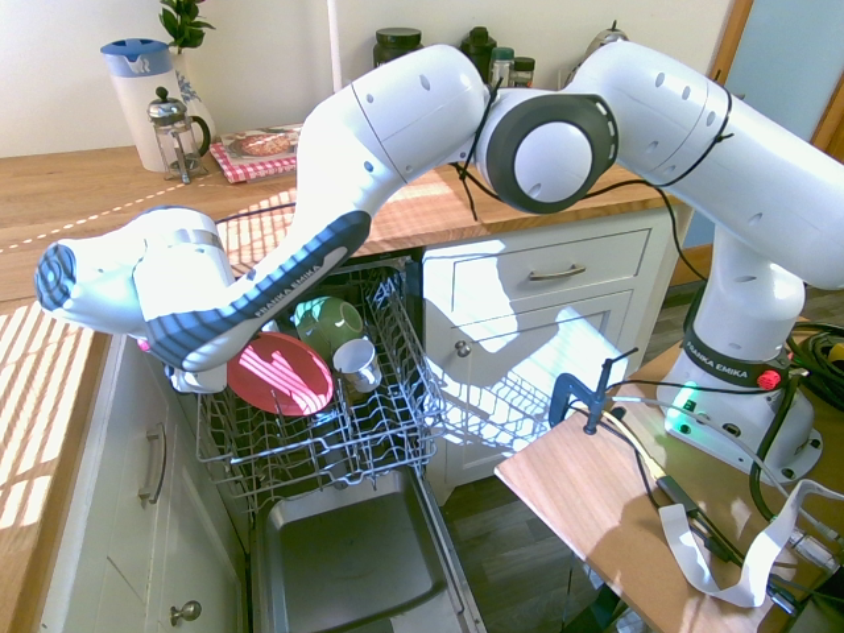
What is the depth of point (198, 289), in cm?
51.3
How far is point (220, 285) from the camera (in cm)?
53.4
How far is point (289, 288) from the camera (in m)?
0.501
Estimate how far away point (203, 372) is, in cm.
68.5
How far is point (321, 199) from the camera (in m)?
0.471
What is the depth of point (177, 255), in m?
0.522
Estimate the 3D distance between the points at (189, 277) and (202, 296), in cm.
2.6
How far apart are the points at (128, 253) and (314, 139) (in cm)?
22.6
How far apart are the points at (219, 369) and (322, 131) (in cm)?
39.5
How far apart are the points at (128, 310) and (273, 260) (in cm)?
19.8
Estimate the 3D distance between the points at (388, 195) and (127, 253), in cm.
26.9
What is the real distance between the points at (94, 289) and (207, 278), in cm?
11.1
